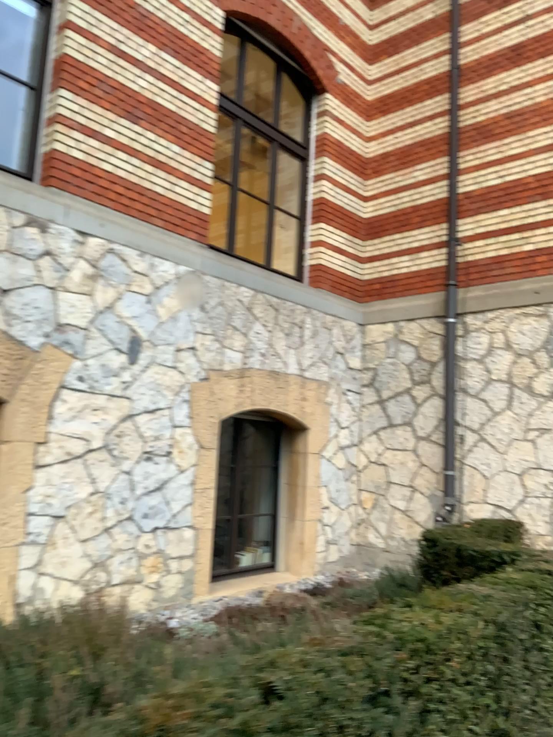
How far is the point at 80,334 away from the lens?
4.58 m

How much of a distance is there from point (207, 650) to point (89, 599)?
1708 millimetres

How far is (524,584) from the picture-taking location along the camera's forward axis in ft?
8.72

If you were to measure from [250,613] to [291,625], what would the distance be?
684mm

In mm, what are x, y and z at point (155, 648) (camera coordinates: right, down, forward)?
(-583, 1399, 3004)

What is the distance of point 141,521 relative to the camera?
4.89 meters

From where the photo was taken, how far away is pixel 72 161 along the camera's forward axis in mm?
4723

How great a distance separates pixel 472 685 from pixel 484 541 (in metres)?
1.88

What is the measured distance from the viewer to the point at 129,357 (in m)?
4.88

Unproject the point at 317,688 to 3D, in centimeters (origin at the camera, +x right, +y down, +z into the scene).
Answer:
(11, 84, 158)

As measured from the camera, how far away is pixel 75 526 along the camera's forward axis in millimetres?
4445

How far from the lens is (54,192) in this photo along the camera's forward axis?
456 cm

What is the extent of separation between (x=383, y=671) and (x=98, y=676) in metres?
1.30

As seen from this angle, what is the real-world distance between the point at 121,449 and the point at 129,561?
0.87 metres

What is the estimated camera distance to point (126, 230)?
4.95 m

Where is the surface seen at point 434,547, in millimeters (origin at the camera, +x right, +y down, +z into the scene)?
(1038, 1213, 4012)

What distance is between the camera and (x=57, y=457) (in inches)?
172

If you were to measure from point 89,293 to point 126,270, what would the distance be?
1.34 ft
